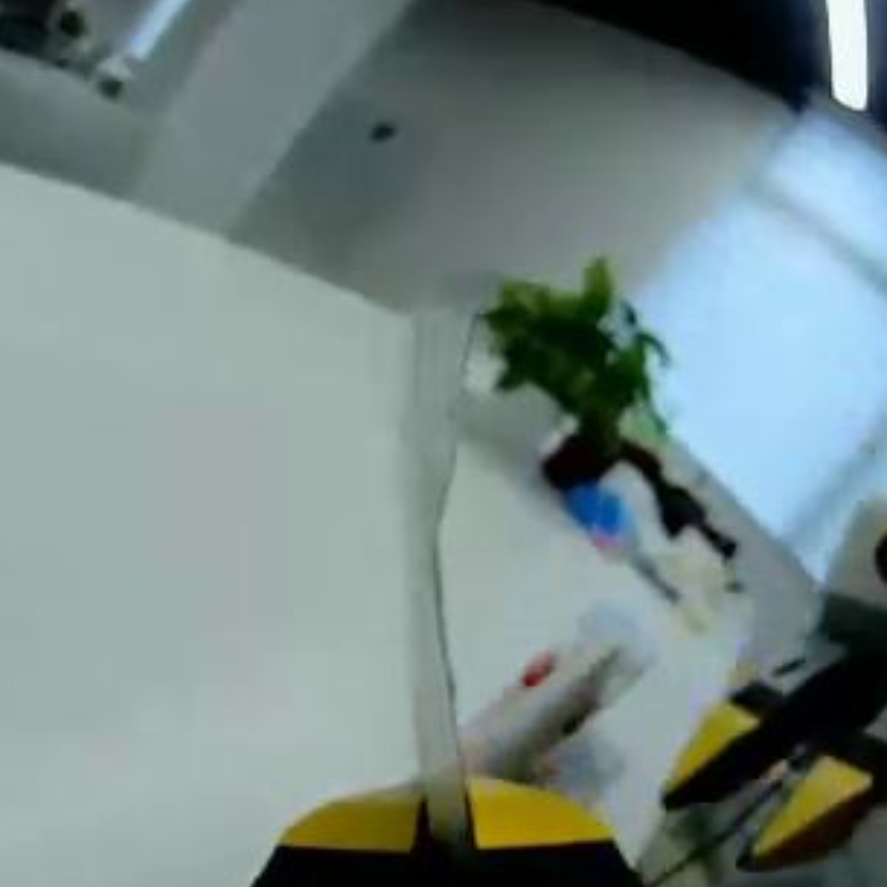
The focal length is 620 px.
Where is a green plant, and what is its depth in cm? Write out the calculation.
Pixel: (580, 347)
Edges: (561, 292), (606, 452)
Apparent size = √((606 − 561)² + (452 − 292)²) = 166 px
True size ≈ 29.9 cm
Depth = focal length × true size / apparent size = 620 × 29.9 / 166 = 111.7 cm
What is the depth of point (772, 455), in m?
2.093
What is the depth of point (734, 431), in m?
2.160
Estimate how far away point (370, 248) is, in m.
2.864
